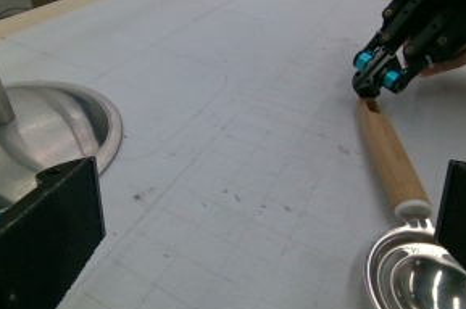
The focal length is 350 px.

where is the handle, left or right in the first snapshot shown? Right
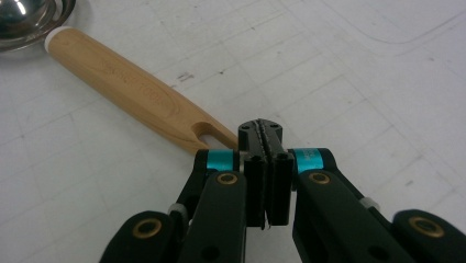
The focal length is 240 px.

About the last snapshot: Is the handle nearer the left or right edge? Left
